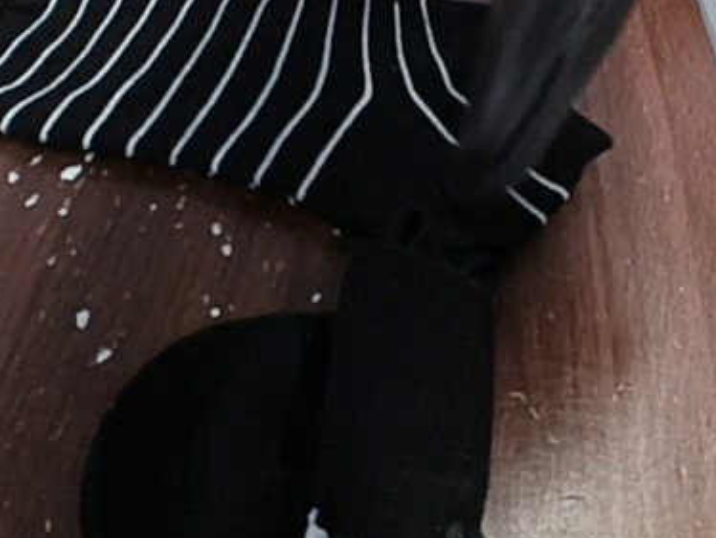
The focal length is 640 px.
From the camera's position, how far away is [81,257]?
5.28 inches

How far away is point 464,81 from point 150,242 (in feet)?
0.297

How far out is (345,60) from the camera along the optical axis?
16.8 cm

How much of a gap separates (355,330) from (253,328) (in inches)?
0.99

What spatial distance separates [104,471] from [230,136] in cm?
8.1

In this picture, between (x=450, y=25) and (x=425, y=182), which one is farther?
(x=450, y=25)

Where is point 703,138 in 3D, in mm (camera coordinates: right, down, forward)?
(107, -40, 177)

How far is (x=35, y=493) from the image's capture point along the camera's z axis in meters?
0.107

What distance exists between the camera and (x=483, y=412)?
0.103m

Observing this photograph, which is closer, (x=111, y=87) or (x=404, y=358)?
(x=404, y=358)

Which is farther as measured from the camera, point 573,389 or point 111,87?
point 111,87

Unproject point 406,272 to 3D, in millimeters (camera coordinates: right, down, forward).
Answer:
(9, 1, 113)

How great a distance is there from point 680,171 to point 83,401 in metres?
0.164

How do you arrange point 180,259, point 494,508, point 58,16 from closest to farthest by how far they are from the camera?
point 494,508 → point 180,259 → point 58,16

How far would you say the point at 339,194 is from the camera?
14.2 cm

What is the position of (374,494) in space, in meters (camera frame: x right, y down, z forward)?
(0.002, 0.033, 0.089)

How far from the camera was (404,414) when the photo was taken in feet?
0.320

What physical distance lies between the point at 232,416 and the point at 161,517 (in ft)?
0.072

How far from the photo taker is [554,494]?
0.386 ft

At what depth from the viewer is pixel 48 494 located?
4.23 inches

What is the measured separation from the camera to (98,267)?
134 millimetres

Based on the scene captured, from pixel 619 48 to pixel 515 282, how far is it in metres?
0.107

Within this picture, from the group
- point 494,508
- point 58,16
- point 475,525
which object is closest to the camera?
point 475,525
